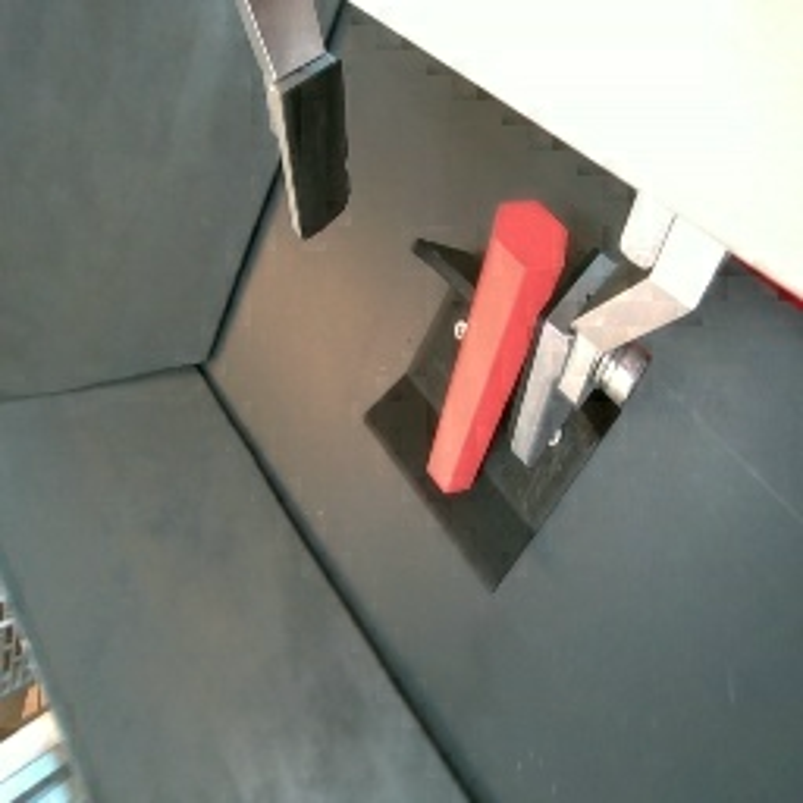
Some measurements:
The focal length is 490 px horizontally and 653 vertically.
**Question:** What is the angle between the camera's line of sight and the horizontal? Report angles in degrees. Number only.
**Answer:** 59

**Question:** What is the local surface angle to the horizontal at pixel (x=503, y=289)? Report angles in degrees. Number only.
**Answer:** 35

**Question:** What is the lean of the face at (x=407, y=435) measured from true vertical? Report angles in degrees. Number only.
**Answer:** 38

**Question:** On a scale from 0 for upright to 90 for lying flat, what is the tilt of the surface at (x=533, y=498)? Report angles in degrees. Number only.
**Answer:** 90

